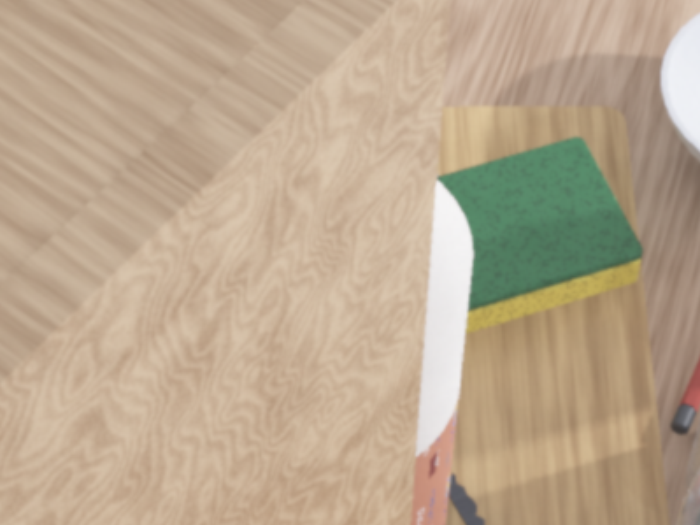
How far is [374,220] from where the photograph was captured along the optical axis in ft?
1.681

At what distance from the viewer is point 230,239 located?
45.2 centimetres

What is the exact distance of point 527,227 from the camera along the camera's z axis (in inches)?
39.74

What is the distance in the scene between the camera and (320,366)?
0.534 m

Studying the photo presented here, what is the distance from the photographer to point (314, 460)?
568mm

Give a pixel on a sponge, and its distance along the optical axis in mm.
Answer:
(541, 232), 1008 mm

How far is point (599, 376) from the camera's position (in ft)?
3.259

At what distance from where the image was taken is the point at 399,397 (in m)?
0.597
